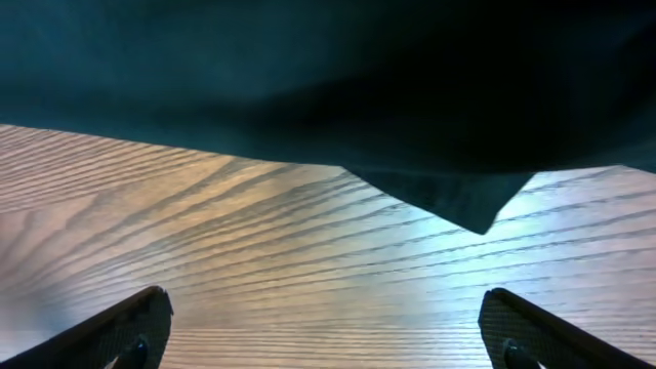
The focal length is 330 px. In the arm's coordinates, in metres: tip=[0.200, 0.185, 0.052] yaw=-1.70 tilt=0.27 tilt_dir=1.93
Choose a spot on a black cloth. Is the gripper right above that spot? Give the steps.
Black cloth: at (447, 95)
Going straight down, the gripper lands at: (359, 189)
Offset right in the image ≈ 0.028 m
Offset up in the image ≈ 0.045 m
Image right, in the arm's axes = (cos(yaw), sin(yaw)) = (cos(-1.70), sin(-1.70)) = (-0.129, -0.992)
Image up, in the arm's axes = (-sin(yaw), cos(yaw)) = (0.992, -0.129)
Move = offset right × image right + offset up × image up = 0.028 × (-0.129, -0.992) + 0.045 × (0.992, -0.129) = (0.041, -0.034) m
Target = tip + move = (0.200, 0.185) + (0.041, -0.034) = (0.241, 0.151) m
Distance to move = √(0.041² + (-0.034)²) = 0.053 m
Lined up (within 0.02 m)? 0.053 ≥ 0.02, so no
